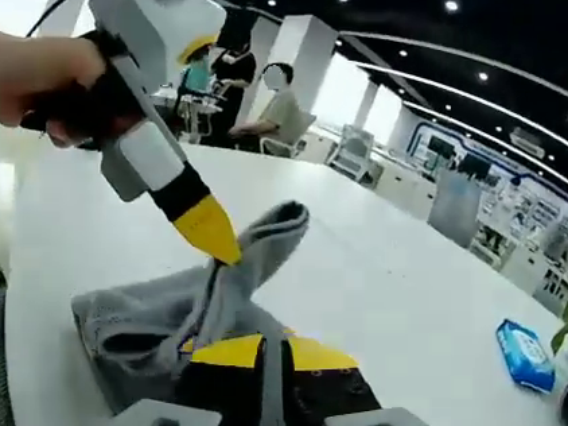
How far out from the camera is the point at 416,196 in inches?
103.26

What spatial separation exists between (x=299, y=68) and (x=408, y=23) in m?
1.970

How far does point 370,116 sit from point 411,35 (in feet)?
7.429

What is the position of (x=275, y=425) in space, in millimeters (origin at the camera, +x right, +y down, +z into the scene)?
(-4, 164, 175)

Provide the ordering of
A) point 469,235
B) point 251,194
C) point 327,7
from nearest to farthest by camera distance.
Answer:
point 251,194
point 469,235
point 327,7

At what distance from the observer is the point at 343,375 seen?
0.077 m

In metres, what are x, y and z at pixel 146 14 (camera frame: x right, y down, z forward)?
(-0.068, -0.100, 0.104)

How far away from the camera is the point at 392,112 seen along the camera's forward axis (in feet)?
18.607

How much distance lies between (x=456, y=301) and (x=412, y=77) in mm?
5684

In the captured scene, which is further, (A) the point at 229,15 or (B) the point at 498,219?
(B) the point at 498,219

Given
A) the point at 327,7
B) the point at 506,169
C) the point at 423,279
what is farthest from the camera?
the point at 506,169

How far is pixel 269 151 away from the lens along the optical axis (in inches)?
87.39

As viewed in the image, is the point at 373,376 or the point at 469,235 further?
the point at 469,235

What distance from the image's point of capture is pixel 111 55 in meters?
0.106

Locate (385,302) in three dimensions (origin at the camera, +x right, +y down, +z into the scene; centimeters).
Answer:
(15.9, 14.0, 40.8)

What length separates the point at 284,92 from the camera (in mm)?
2148

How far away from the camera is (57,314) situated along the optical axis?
0.593 ft

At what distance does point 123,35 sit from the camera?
0.103 metres

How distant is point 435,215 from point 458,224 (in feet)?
0.718

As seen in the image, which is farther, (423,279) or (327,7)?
(327,7)

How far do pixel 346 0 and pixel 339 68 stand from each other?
1925 millimetres

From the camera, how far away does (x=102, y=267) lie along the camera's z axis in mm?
262

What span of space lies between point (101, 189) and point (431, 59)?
5334 millimetres
